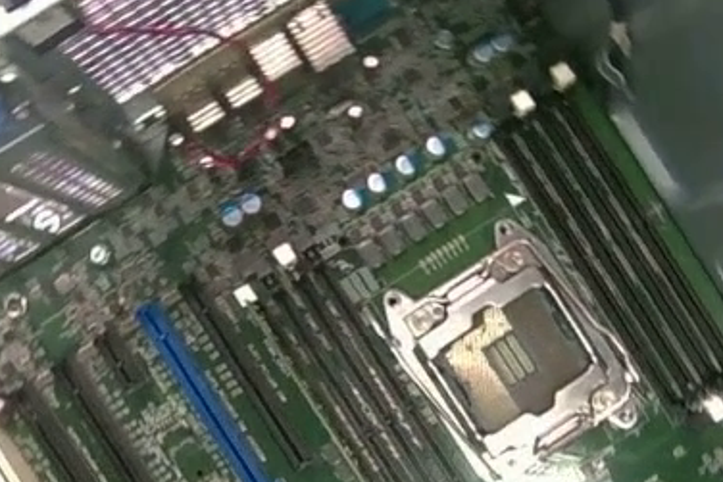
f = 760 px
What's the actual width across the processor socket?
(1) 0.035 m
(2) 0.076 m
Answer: 2
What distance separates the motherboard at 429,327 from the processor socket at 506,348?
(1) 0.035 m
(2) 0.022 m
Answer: 1
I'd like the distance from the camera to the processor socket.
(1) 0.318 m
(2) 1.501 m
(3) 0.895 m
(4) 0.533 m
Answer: 1
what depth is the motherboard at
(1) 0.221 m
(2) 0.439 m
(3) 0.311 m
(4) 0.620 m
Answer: 3
